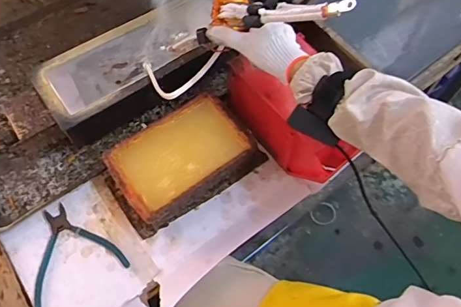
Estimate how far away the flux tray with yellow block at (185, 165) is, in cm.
64.9
